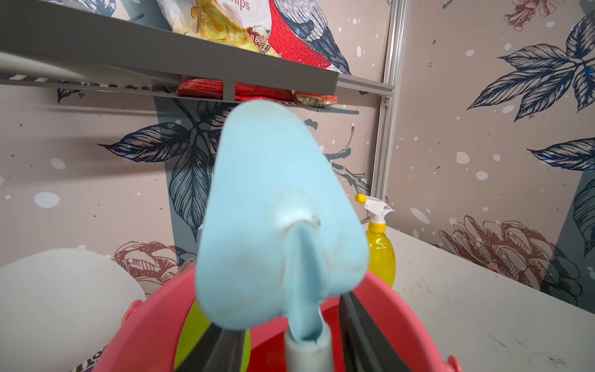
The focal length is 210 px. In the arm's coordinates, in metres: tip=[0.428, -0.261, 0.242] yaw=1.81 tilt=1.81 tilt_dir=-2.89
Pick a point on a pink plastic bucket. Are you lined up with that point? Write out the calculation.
Pink plastic bucket: at (141, 347)
Spot straight below the gripper: (294, 299)
Error right in the picture ≈ -0.104 m
Error up in the picture ≈ 0.034 m (measured in the arm's xy plane; from this camera angle, the point appears below the landing spot)
Picture right, in the arm's axes = (cos(yaw), sin(yaw)) = (cos(1.81), sin(1.81)) = (-0.237, 0.972)
Picture up, in the arm's axes = (-sin(yaw), cos(yaw)) = (-0.972, -0.237)
Move = error right × picture right + error up × picture up = -0.104 × (-0.237, 0.972) + 0.034 × (-0.972, -0.237) = (-0.008, -0.109) m
New position = tip + move = (0.428, -0.261) + (-0.008, -0.109) = (0.420, -0.370) m
Length of the move = √((-0.008)² + (-0.109)²) = 0.109 m
Lined up (within 0.02 m)? 0.109 ≥ 0.02, so no
